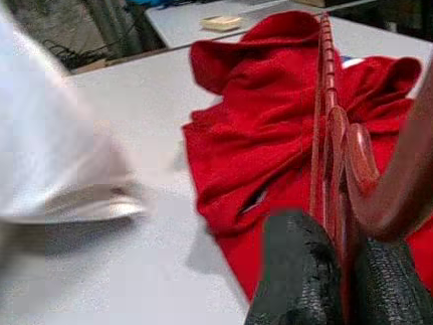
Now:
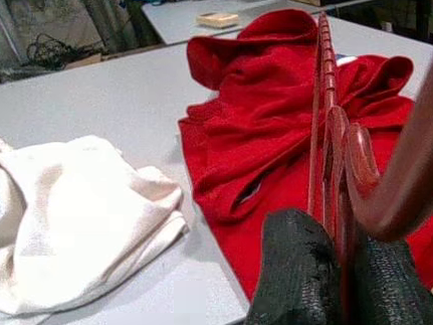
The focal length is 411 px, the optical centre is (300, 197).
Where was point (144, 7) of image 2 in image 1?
[147, 11]
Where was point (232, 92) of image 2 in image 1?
[236, 96]
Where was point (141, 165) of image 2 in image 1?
[143, 173]
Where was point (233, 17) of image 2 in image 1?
[236, 20]
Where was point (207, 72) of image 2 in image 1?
[210, 77]
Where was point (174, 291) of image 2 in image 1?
[178, 306]
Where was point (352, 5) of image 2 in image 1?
[356, 6]
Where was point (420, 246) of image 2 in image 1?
out of view
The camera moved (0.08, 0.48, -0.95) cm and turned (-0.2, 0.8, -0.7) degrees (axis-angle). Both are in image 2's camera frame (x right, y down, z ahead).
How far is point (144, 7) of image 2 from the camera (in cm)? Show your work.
In image 1: (147, 11)
Lens distortion: small
With the camera's turn undone = (147, 11) rotated by (0.2, -0.8, 0.7) degrees = (142, 6)
Shift in x = 142 - 144 = -2 px, too small to triangulate
Estimated depth ≈ 132.9 cm
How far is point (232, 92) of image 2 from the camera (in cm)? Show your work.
In image 1: (236, 96)
Lens distortion: small
With the camera's turn undone = (236, 96) rotated by (0.2, -0.8, 0.7) degrees = (231, 93)
Shift in x = 231 - 232 = -1 px, too small to triangulate
Estimated depth ≈ 37.8 cm
